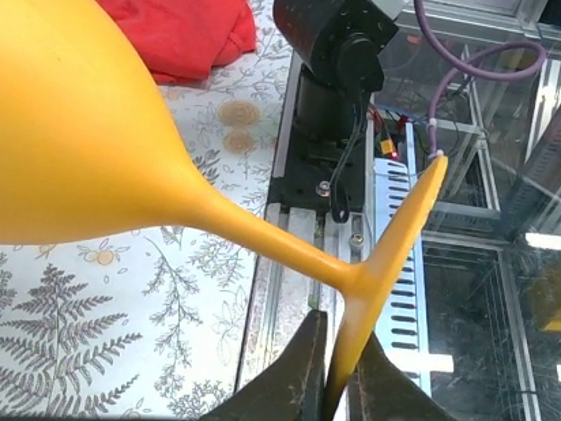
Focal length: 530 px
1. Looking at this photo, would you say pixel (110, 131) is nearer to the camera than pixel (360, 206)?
yes
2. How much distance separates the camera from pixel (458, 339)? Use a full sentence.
The depth of pixel (458, 339) is 37.2 centimetres.
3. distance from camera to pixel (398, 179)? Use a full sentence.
The distance between the camera and pixel (398, 179) comes out to 48.0 centimetres.
